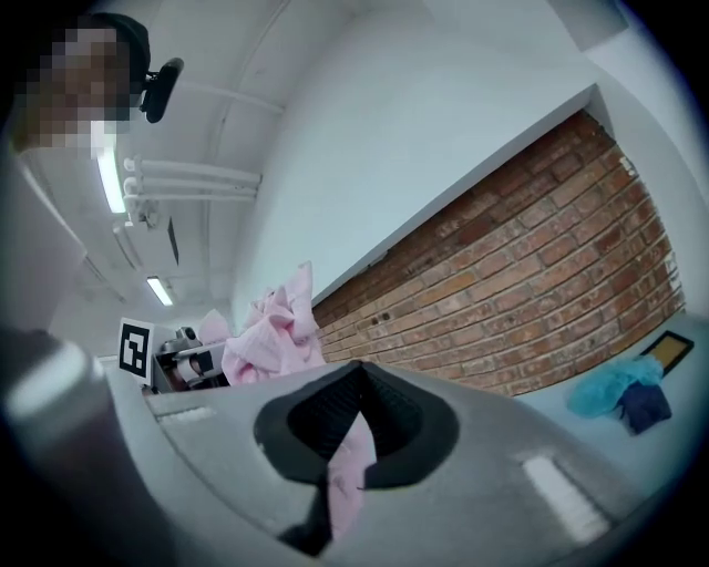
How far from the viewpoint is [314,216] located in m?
0.794

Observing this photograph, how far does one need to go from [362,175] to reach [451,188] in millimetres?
327

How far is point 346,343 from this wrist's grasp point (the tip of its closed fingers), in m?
0.869

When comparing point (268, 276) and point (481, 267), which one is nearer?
point (481, 267)

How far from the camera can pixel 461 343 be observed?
1.651 ft

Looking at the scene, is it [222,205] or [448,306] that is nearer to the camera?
[448,306]

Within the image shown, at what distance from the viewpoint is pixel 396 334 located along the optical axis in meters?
0.685

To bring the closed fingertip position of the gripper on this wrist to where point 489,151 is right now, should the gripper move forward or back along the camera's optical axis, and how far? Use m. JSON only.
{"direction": "forward", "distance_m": 0.182}

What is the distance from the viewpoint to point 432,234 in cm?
55.1

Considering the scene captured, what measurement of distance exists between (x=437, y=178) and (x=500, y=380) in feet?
2.180

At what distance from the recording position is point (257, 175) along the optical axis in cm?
137.1

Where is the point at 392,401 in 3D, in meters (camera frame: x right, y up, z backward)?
(0.017, -0.061, -0.071)

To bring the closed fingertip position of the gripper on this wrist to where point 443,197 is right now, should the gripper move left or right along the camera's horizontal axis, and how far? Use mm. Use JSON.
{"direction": "right", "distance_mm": 250}

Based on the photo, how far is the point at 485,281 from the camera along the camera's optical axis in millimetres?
445

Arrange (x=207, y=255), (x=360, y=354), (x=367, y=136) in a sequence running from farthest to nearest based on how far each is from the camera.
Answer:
(x=207, y=255), (x=360, y=354), (x=367, y=136)

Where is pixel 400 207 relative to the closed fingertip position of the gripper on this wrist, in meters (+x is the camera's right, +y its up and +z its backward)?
(0.137, 0.267, -0.372)

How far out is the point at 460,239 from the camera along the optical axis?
48.9 cm

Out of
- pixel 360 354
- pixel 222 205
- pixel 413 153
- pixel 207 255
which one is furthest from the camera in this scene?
pixel 207 255

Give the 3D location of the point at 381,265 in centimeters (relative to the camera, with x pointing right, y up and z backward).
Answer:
(10.4, 5.5, -70.9)

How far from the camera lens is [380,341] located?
745mm

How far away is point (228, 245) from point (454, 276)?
3132 mm

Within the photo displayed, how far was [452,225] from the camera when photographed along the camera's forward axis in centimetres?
50.0

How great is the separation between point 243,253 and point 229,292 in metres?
2.327

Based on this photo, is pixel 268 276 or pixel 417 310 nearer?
pixel 417 310

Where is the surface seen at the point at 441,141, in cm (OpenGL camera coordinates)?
(23.6, 38.5, -36.4)

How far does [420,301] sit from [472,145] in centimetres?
52.2

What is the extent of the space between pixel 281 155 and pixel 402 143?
42.91 inches
